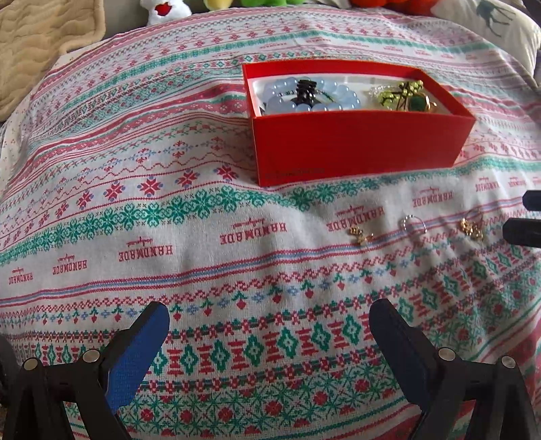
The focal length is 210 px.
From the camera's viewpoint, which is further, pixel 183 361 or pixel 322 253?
pixel 322 253

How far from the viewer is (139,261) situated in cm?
14.2

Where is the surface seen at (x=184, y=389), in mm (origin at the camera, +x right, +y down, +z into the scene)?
(-45, 85, 104)

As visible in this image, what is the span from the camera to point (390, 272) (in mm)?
139

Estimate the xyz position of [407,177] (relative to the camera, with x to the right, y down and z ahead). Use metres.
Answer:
(0.105, -0.038, 0.166)

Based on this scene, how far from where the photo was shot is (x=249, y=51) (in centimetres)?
29.8

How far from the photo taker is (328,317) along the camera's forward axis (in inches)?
4.85

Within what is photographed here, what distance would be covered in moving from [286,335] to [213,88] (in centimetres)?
24.3

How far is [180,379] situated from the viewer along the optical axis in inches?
4.22

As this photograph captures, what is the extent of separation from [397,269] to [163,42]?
47.4 cm

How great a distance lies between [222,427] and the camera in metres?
0.09

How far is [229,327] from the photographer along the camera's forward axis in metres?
0.12

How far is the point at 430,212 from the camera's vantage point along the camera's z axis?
0.16 meters

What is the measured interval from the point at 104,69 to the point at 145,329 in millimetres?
471

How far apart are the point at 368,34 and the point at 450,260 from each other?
1.370ft

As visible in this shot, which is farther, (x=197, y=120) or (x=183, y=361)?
(x=197, y=120)

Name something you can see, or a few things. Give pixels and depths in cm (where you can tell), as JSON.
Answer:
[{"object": "silver ring", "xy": [413, 224]}, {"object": "gold earring", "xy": [360, 234], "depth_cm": 15.4}]

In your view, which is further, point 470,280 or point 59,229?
point 59,229
